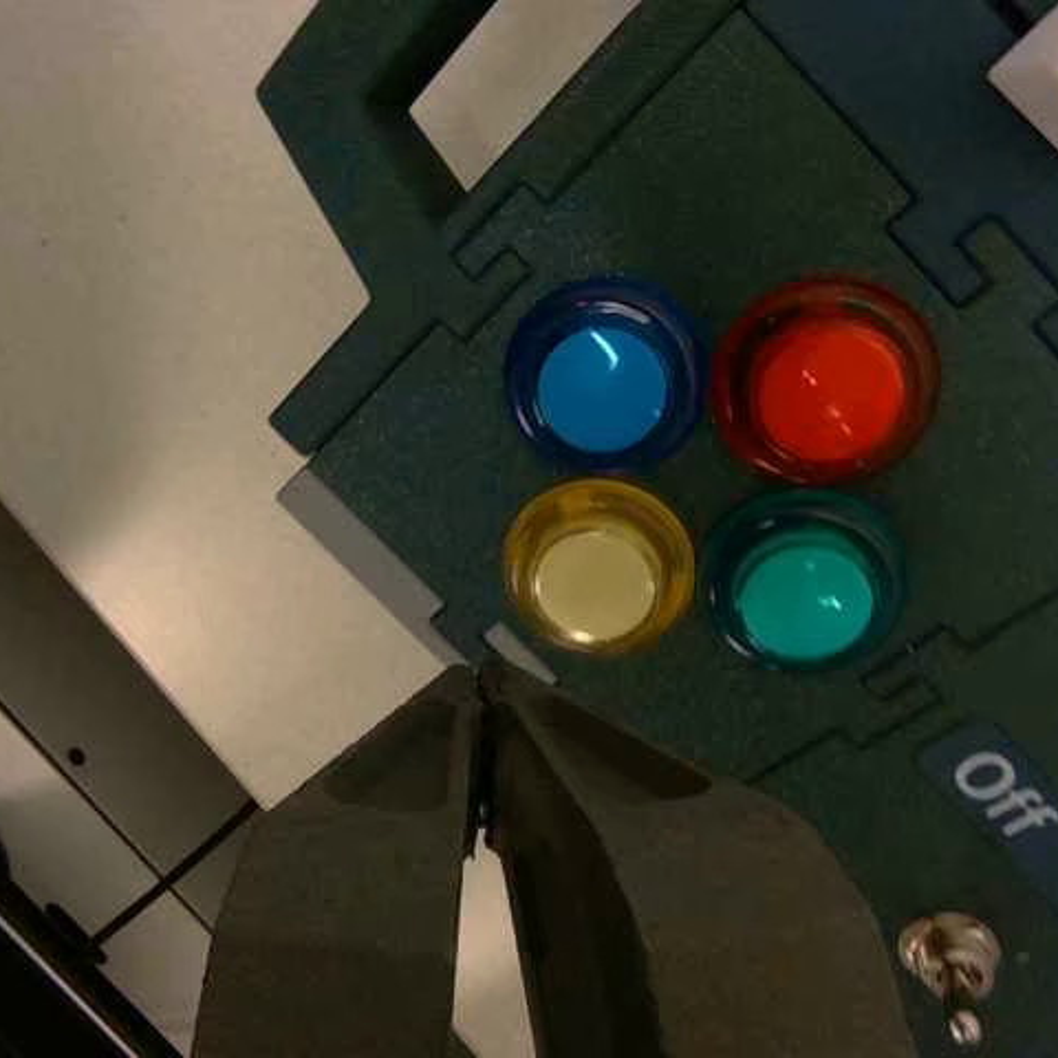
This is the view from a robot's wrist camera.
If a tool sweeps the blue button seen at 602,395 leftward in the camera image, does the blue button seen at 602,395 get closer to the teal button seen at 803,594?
No.
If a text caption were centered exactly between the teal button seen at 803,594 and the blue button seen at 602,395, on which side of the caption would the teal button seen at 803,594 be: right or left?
Right.
